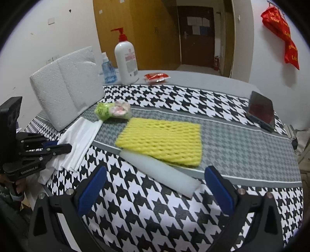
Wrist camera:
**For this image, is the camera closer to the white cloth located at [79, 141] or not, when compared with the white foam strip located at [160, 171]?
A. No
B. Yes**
A

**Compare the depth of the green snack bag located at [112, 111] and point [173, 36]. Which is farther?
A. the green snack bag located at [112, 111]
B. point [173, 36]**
B

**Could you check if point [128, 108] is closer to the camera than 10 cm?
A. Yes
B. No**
B

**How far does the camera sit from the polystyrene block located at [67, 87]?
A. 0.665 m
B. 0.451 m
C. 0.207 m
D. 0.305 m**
C

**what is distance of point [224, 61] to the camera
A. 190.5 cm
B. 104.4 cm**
A

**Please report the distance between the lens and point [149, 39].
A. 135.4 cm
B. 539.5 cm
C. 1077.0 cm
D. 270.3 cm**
A

